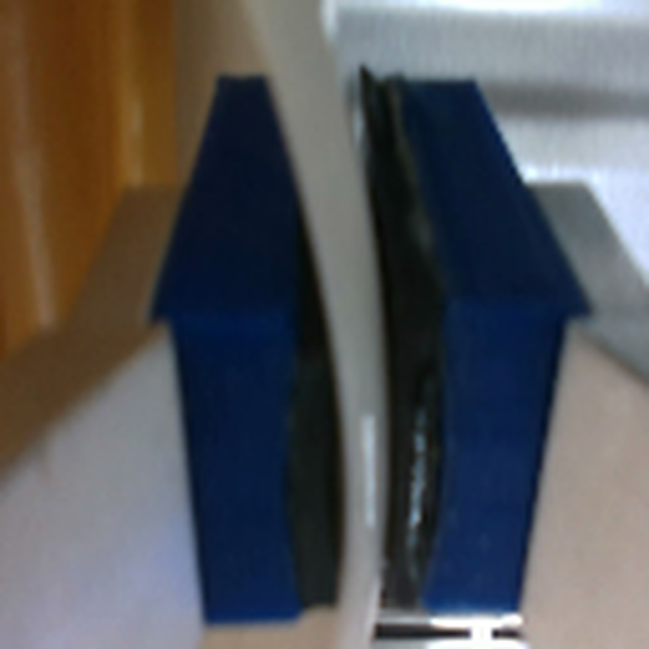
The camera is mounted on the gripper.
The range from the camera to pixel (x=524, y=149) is 193mm.
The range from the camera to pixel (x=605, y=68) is 186mm.
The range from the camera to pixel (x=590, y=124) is 191mm.
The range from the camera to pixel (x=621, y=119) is 190mm.
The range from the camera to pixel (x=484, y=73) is 186mm.
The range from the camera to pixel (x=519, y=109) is 189mm.
